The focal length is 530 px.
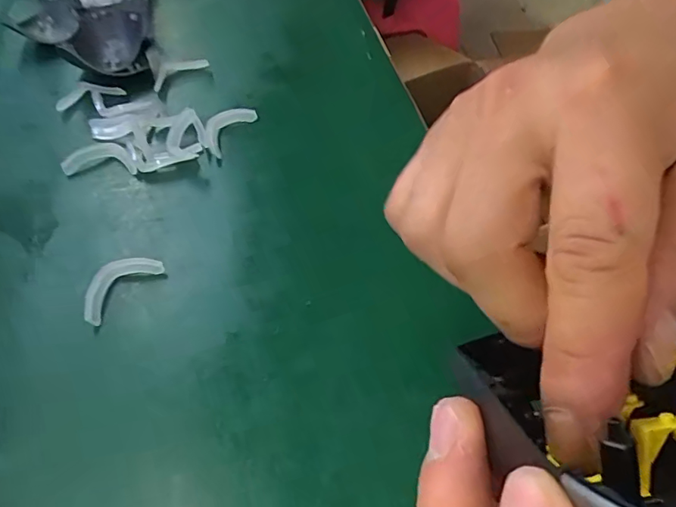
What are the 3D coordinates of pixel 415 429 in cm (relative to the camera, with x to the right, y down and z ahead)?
(3.5, 7.8, 23.4)

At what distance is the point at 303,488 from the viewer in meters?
0.225

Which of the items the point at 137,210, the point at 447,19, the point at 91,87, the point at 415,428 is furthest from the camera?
the point at 447,19

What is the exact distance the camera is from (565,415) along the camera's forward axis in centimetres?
12.6

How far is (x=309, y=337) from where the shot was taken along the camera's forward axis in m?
0.267

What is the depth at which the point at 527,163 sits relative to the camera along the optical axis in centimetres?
14.5

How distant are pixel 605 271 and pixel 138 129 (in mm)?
305

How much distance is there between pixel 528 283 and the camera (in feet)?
0.462

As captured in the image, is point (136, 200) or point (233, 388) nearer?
point (233, 388)

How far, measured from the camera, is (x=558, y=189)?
5.38 inches

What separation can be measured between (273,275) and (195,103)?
172mm

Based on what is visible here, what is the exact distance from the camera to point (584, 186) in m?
0.130

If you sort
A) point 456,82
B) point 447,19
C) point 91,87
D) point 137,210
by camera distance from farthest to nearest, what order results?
1. point 447,19
2. point 456,82
3. point 91,87
4. point 137,210

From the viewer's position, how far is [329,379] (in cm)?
25.4

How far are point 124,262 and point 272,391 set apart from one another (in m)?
0.107

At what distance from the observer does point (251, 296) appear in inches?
11.10

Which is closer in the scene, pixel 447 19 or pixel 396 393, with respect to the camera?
pixel 396 393

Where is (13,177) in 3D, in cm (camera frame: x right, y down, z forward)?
(-20.8, -4.9, 33.6)

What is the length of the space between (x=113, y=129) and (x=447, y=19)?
870mm

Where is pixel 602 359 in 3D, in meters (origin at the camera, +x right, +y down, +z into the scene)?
(0.063, 0.025, 0.125)

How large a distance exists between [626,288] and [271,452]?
168mm

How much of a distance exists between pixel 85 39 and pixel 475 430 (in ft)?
1.318

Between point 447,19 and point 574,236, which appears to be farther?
point 447,19
